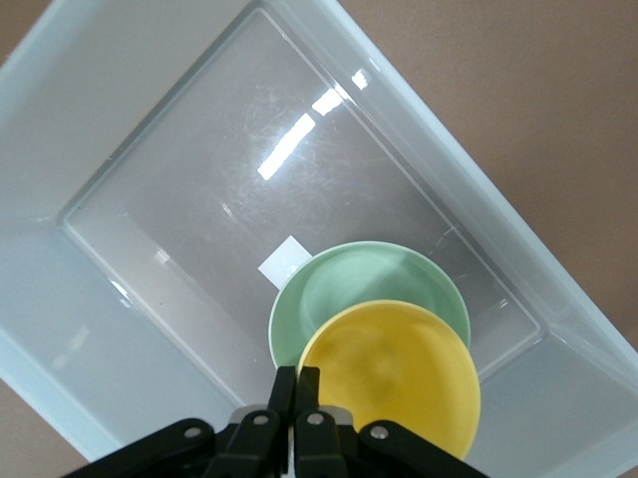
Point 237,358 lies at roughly 291 mm from the camera.
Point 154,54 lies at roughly 211 mm from the camera.
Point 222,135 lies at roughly 260 mm from the camera.
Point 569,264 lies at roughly 254 mm from the camera.
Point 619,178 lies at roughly 240 mm from the camera.
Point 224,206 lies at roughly 270 mm from the camera.
